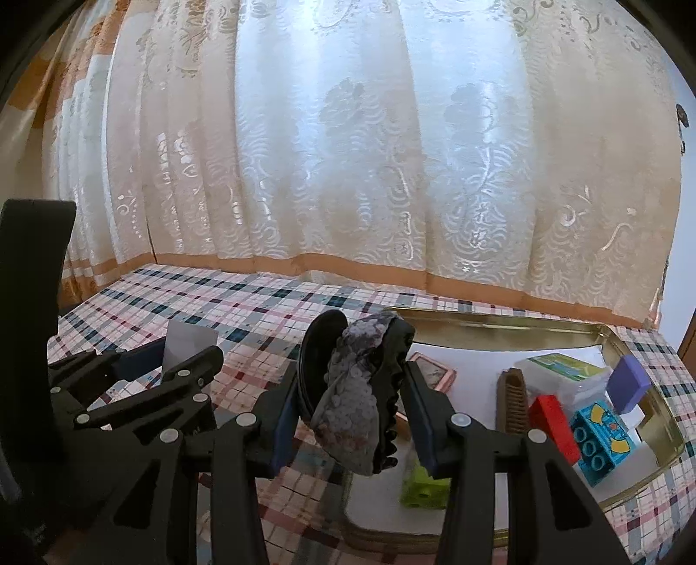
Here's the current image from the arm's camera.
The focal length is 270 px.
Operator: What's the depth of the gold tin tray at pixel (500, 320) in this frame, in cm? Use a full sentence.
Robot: The gold tin tray at pixel (500, 320) lies at roughly 23.9 cm from the camera.
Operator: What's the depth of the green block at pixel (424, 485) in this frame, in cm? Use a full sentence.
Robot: The green block at pixel (424, 485) lies at roughly 11.0 cm from the camera.
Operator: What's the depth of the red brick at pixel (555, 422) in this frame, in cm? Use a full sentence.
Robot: The red brick at pixel (555, 422) lies at roughly 13.4 cm from the camera.
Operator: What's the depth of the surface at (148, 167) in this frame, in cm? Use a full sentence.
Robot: The surface at (148, 167) lies at roughly 39.1 cm from the camera.
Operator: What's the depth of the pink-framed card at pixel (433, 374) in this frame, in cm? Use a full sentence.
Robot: The pink-framed card at pixel (433, 374) lies at roughly 20.5 cm from the camera.
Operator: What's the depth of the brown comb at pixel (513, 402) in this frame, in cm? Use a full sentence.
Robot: The brown comb at pixel (513, 402) lies at roughly 17.5 cm from the camera.
